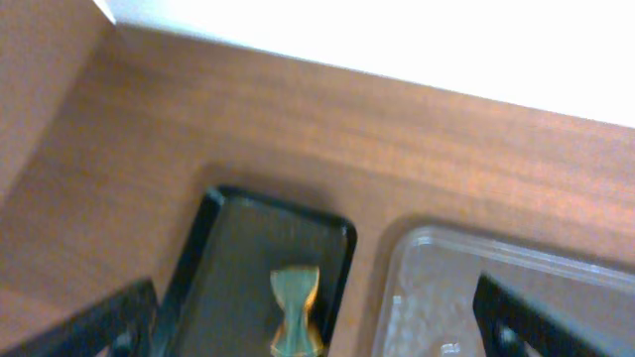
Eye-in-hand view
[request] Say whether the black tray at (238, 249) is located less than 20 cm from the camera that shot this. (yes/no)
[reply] No
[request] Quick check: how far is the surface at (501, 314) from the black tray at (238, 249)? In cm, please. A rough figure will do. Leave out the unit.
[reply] 35
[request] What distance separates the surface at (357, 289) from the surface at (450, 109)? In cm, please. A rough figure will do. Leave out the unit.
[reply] 27
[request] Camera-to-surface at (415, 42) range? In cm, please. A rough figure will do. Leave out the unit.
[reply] 39
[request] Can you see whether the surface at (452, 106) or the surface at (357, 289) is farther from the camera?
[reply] surface at (452, 106)
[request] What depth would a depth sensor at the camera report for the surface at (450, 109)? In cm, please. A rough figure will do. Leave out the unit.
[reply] 44
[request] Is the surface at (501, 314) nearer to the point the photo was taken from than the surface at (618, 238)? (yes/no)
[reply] Yes
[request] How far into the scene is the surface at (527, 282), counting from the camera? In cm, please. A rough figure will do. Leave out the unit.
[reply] 37
